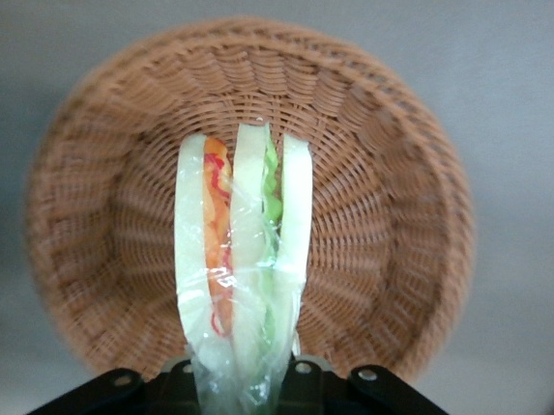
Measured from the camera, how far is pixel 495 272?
0.292 metres

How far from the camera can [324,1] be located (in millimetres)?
248

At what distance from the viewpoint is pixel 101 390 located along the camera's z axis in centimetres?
10.4

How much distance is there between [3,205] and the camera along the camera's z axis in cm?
29.8

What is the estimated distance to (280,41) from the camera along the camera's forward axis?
0.206m

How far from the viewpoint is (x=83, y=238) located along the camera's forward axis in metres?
0.279

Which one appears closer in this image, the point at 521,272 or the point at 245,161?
the point at 245,161

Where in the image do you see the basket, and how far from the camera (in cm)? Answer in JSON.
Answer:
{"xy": [92, 242], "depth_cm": 28.5}

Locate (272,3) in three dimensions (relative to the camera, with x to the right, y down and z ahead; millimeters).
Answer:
(-3, -135, 250)

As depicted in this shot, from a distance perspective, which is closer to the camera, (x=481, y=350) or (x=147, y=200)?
(x=147, y=200)

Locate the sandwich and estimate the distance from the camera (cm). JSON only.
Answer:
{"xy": [243, 242], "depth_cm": 11.6}

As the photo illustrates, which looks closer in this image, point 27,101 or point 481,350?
point 27,101

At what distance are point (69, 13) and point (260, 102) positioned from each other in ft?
0.474

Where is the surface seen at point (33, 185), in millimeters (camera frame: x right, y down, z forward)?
(-162, -14, 250)

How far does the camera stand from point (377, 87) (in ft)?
0.688

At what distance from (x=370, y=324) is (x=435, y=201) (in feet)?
0.357

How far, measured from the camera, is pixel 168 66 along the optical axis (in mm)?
227

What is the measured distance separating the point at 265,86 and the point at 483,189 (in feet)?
0.577

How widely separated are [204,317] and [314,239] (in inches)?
6.86
